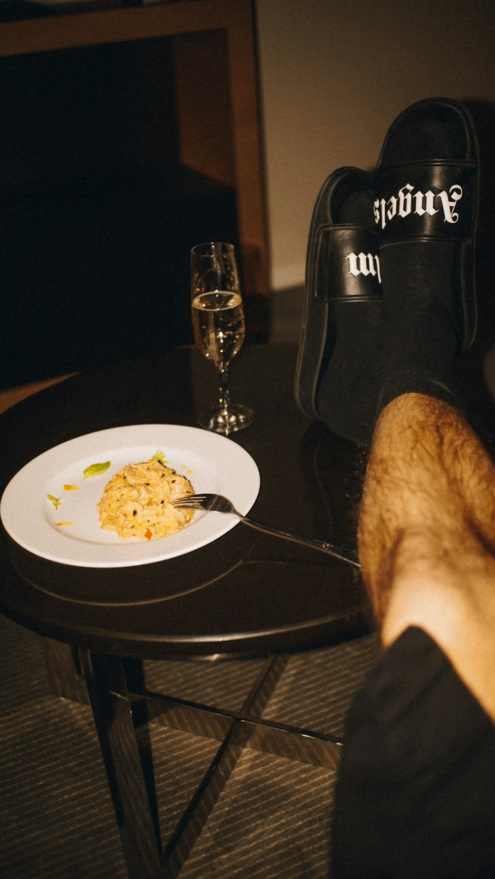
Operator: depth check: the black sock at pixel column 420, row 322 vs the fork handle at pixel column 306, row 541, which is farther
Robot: black sock
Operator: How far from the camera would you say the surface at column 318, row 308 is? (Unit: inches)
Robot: 40.3
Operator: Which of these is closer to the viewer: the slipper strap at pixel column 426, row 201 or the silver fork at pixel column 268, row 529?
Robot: silver fork
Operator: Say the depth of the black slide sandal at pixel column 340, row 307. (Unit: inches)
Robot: 41.1
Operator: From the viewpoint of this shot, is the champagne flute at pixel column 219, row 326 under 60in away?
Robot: Yes.
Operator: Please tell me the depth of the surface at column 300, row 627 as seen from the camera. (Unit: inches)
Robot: 28.1
